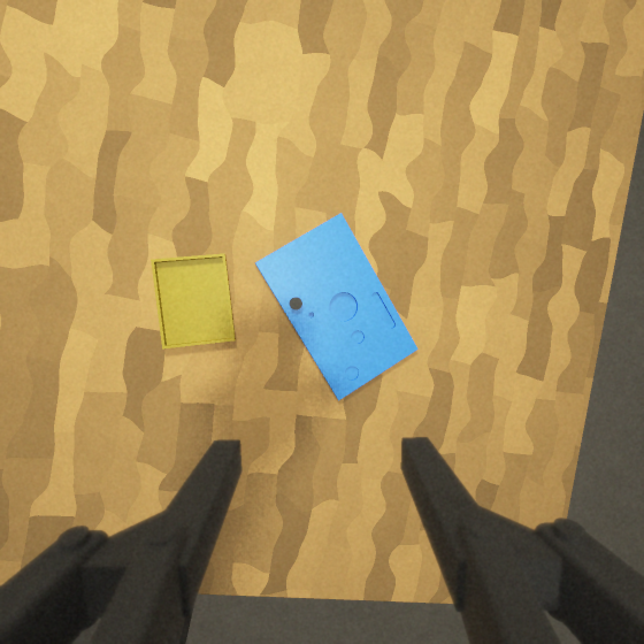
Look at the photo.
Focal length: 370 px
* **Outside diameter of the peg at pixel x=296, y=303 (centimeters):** 1.4
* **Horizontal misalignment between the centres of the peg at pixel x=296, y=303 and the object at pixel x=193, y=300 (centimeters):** 11.0
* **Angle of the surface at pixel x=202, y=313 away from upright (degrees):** 90
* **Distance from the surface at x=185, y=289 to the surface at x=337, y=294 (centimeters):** 17.0
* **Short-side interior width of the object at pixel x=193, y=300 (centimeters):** 7.0
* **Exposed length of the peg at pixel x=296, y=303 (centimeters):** 0.7
